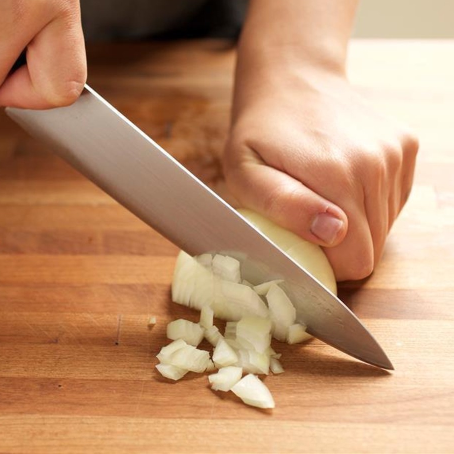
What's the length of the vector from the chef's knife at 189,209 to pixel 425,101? approx. 22.4 cm
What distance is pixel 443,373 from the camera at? approx. 49.5 cm
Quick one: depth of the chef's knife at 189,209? approx. 52.1 cm
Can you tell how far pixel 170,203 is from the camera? approx. 52.4 cm
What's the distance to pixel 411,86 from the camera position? approx. 70.4 cm
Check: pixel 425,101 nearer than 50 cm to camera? no
